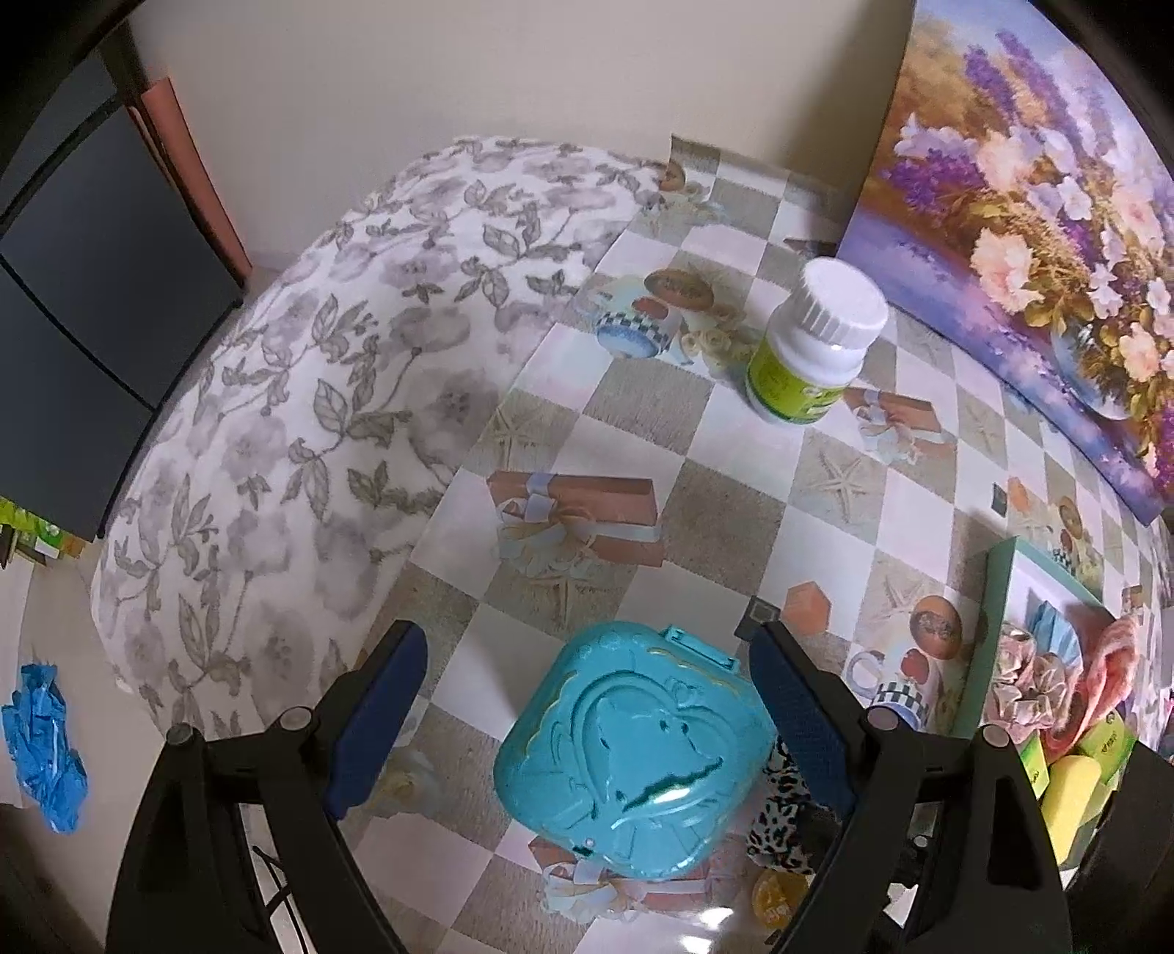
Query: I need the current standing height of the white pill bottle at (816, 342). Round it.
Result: It's 4 inches tall.
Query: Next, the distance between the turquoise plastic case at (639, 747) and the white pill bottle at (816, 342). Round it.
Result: The distance is about 8 inches.
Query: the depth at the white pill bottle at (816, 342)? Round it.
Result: 8 inches or so.
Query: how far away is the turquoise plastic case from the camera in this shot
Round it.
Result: Around 5 inches.
